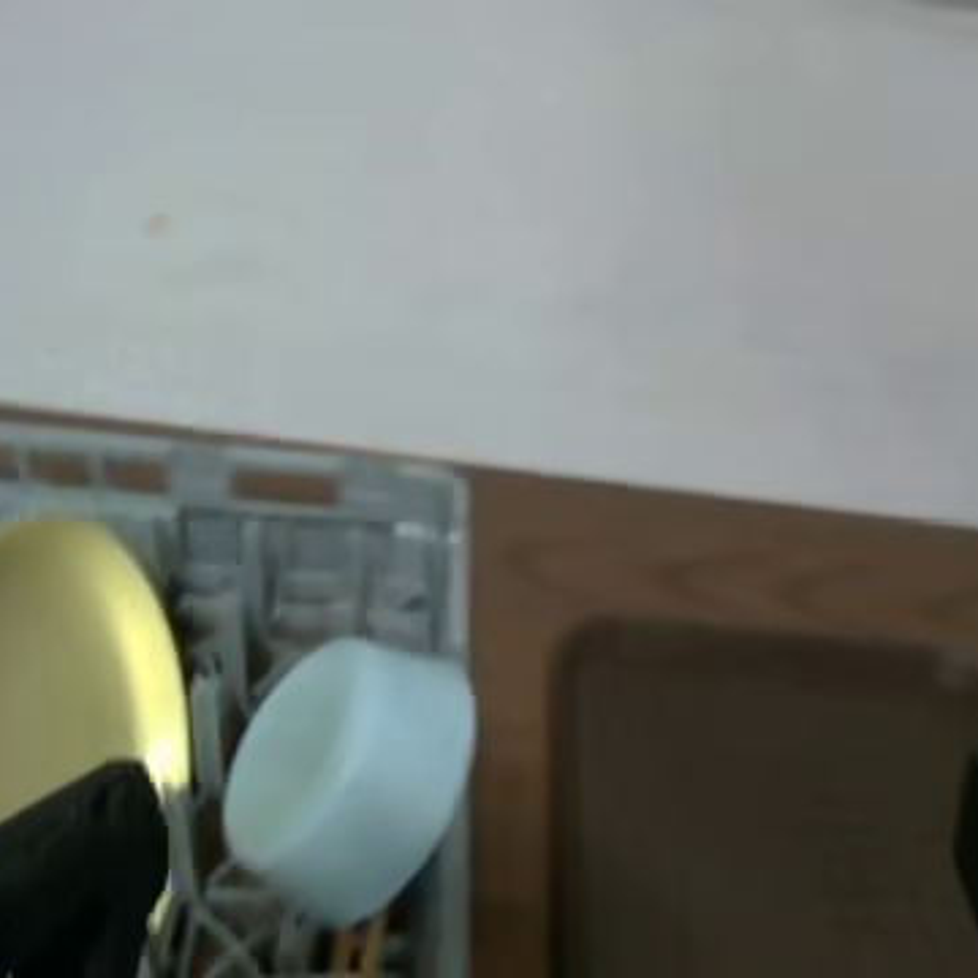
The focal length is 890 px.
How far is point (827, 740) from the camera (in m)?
0.52
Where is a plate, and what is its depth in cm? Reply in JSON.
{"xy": [25, 683], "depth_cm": 33.7}
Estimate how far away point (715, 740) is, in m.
0.51
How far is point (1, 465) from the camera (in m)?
0.48
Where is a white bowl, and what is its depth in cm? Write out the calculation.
Pixel: (357, 748)
Edge pixels: (291, 900), (404, 652)
Span in the image = √((404 - 291)² + (900 - 652)²) = 273 px
Real span ≈ 10.1 cm
Depth = focal length × real span / span in the image = 890 × 10.1 / 273 = 32.9 cm
